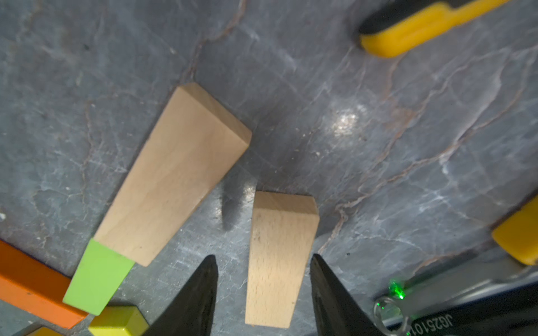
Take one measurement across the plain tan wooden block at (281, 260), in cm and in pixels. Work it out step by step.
Real span ≈ 3.0 cm
Edges: (249, 257), (307, 263)
Apparent span = √((307 - 249)² + (263 - 257)²) = 58 px
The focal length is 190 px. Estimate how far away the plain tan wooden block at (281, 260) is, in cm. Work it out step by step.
Depth = focal length × real span / apparent span = 190 × 3.0 / 58 = 9.8 cm
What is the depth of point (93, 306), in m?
0.127
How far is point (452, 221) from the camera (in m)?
0.097
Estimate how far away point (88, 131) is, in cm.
8.6
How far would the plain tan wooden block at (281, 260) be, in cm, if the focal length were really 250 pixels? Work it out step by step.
Depth = focal length × real span / apparent span = 250 × 3.0 / 58 = 12.9 cm
